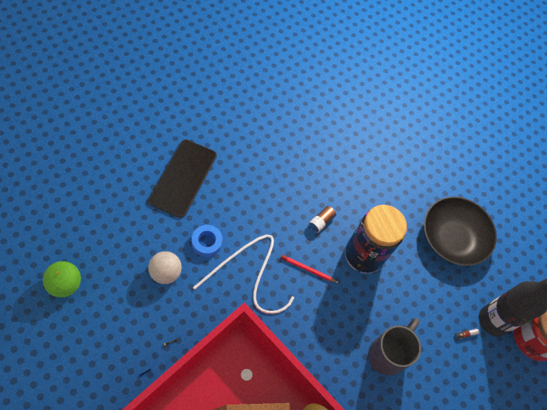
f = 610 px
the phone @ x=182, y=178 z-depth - 116.7 centimetres
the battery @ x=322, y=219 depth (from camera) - 114.6 centimetres
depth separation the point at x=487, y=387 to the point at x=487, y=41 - 34.8 centimetres
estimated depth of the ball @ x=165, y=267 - 103.9 centimetres
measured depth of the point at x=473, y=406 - 105.5 centimetres
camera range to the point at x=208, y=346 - 100.2 centimetres
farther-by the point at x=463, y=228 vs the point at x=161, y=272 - 15.8 centimetres
